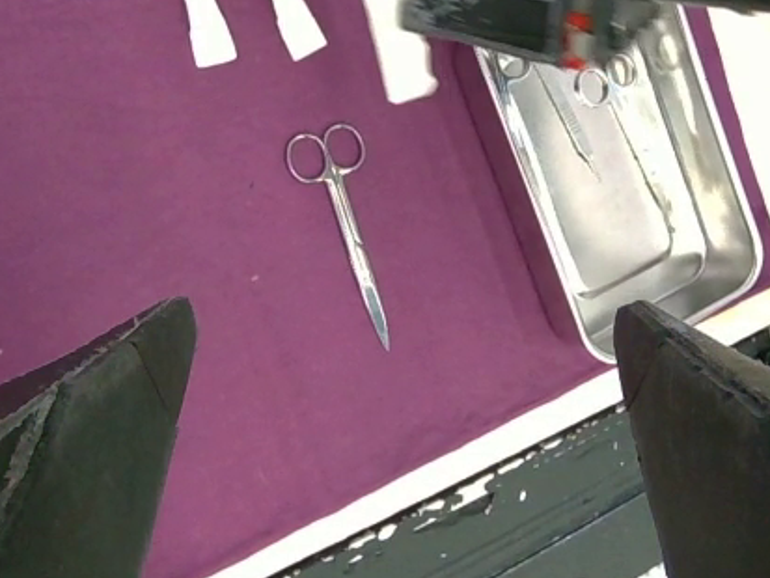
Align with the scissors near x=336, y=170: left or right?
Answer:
Left
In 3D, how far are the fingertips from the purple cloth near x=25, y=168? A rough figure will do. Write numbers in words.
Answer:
Three hundred five millimetres
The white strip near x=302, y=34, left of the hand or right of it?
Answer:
Left
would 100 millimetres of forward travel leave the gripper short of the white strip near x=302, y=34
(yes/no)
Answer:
Yes
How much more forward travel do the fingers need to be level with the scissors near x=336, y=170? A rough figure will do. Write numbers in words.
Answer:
Two hundred twenty-six millimetres
